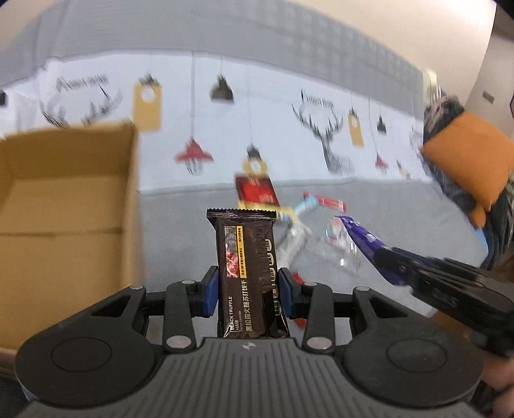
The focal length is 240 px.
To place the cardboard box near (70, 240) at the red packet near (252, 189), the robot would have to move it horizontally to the right in the image.
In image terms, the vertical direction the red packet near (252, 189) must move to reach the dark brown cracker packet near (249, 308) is down.
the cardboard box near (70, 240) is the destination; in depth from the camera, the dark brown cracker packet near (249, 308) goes farther
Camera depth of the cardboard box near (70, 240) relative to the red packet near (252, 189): closer.
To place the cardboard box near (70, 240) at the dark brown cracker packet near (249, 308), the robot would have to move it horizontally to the right in the image.
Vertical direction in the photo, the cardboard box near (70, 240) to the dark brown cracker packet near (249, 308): down.
